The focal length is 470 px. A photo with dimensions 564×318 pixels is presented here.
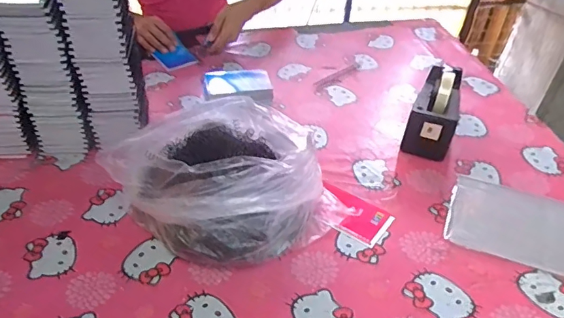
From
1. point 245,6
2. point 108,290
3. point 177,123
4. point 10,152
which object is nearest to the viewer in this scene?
point 108,290

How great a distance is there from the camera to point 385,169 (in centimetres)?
86.5

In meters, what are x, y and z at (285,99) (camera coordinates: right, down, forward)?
(0.004, -0.125, 1.019)

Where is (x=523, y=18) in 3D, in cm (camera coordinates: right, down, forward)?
(95.4, -55.7, 204.4)

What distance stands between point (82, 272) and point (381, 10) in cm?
169.8

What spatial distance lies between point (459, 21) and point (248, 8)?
1.203 meters

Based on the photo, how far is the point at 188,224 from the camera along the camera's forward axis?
0.631 metres

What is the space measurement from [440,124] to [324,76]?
1.113ft

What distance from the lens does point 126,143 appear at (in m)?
0.698

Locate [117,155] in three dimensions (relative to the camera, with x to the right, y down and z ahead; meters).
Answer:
(-0.251, -0.005, 0.698)

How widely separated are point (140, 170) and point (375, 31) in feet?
2.787

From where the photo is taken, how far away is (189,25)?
137.7cm

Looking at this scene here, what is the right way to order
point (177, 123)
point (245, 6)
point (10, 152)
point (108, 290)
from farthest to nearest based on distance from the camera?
1. point (245, 6)
2. point (10, 152)
3. point (177, 123)
4. point (108, 290)

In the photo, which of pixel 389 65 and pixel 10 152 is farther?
pixel 389 65

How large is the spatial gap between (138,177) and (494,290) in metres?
0.525

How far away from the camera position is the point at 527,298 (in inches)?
26.29

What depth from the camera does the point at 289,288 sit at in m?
0.648

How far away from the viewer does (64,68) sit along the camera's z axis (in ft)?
2.450

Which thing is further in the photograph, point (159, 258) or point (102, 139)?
point (102, 139)

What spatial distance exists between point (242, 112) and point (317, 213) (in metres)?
0.203

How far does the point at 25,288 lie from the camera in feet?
2.020

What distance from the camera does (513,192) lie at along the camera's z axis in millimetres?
839

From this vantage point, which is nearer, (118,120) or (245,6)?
(118,120)
